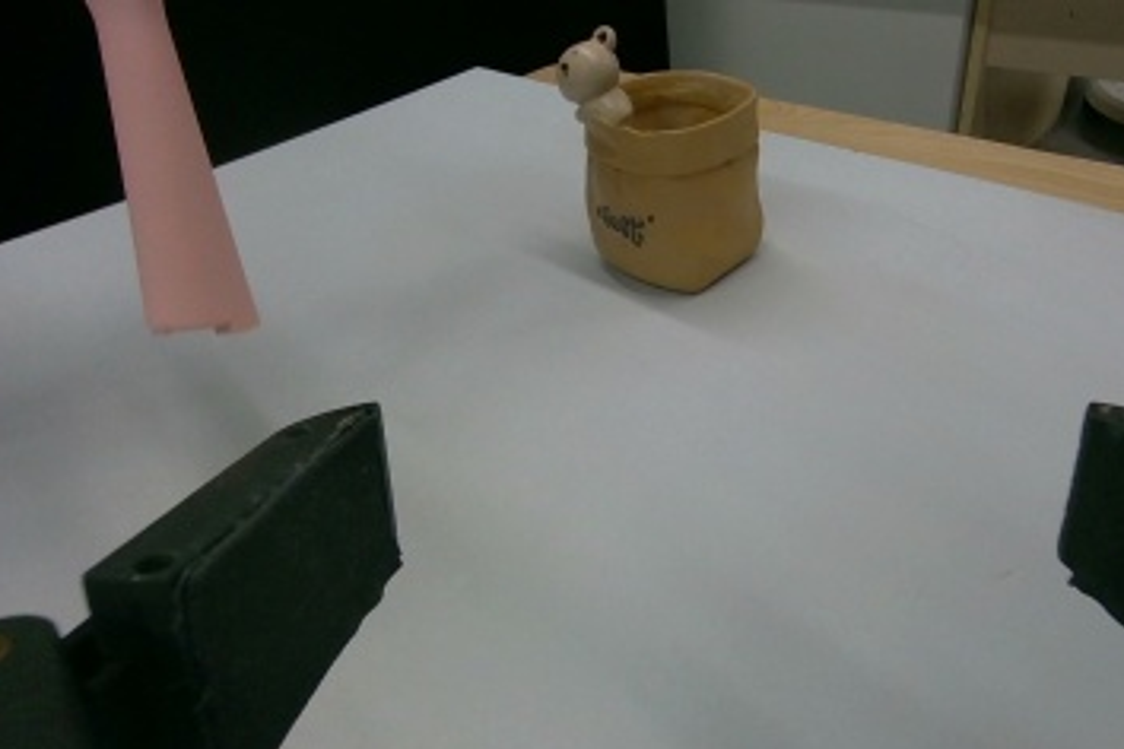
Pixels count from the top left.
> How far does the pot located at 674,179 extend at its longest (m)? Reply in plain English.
The estimate for the length of the pot located at 674,179 is 0.105 metres.
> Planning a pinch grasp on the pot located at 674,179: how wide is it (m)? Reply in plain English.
The pot located at 674,179 is roughly 0.075 metres across.
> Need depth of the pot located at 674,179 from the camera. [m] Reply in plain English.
In this image, the depth of the pot located at 674,179 is roughly 0.280 metres.
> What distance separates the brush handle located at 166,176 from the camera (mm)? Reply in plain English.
Seen from the camera, the brush handle located at 166,176 lies at a depth of 195 millimetres.
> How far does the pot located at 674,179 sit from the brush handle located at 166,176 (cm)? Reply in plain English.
Between the brush handle located at 166,176 and the pot located at 674,179, the distance is 17.1 centimetres.
